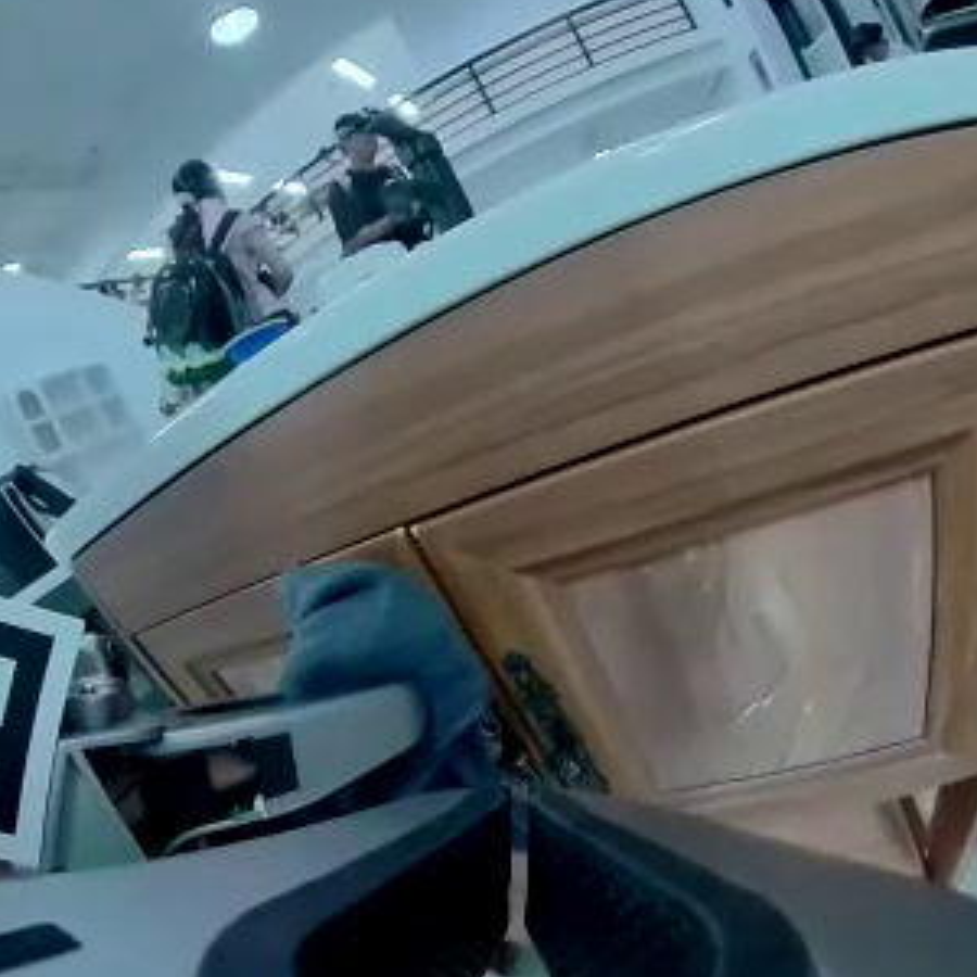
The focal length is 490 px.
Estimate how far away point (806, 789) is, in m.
0.267
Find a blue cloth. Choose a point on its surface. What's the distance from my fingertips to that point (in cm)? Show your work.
Where the fingertips would meet: at (488, 780), depth ≈ 10.7 cm
Blue cloth: at (366, 630), depth ≈ 18.9 cm
Ahead = object depth - fingertip depth = 18.9 - 10.7 = 8.2 cm
Right of the fingertips ≈ -5.3 cm
Down from the fingertips ≈ -2.1 cm
Total distance = √(ahead² + right² + down²) = √(8.2² + (-5.3)² + (-2.1)²) = 10.0 cm
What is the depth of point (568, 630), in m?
0.236
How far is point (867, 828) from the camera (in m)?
0.438
